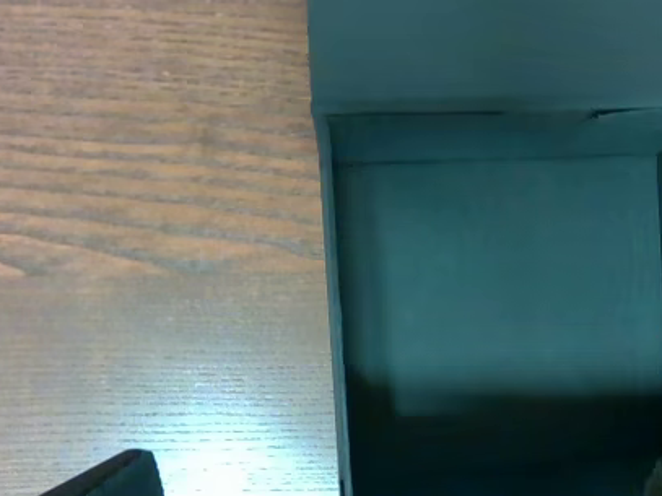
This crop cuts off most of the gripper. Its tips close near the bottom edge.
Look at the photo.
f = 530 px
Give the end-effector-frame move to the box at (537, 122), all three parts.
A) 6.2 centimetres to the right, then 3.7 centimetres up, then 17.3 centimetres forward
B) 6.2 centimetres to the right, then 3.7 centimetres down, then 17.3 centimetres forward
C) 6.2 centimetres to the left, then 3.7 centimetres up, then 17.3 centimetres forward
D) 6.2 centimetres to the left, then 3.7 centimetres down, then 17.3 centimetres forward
A) 6.2 centimetres to the right, then 3.7 centimetres up, then 17.3 centimetres forward
